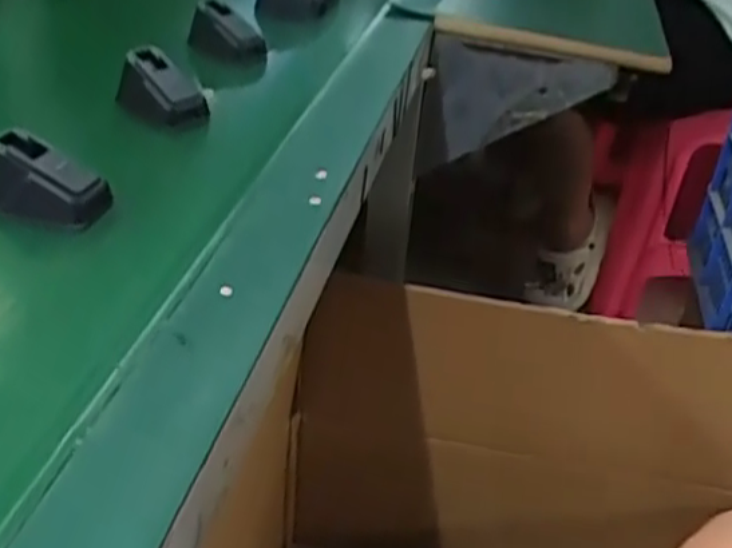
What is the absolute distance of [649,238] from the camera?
4.740 feet

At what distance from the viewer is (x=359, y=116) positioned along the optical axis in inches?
24.61

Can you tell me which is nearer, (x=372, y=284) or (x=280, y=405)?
(x=372, y=284)

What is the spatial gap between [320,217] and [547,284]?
3.753ft

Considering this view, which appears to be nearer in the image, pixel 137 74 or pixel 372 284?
pixel 137 74

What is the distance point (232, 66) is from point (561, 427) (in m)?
0.46

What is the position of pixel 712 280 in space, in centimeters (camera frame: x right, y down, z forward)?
(41.7, 0.7, 98.9)

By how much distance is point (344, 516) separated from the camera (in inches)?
35.01

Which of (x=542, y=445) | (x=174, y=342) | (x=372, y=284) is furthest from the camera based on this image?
(x=542, y=445)

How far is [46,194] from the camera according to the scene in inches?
19.12

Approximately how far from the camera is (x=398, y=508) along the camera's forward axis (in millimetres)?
871

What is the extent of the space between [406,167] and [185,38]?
356mm

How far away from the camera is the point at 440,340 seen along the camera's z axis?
752mm

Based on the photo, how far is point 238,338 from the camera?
41.2 cm

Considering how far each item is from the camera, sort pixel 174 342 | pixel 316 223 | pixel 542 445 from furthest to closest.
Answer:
1. pixel 542 445
2. pixel 316 223
3. pixel 174 342

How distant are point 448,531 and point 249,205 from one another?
0.53 meters

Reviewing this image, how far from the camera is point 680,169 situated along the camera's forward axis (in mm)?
1291

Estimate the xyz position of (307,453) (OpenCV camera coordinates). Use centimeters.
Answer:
(-6.0, 18.3, 84.5)

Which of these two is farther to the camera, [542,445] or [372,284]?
[542,445]

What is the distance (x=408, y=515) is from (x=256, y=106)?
0.45 m

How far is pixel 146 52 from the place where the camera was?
2.110ft

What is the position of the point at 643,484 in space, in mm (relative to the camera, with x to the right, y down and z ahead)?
(265, 202, 788)

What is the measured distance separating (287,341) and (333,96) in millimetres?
219
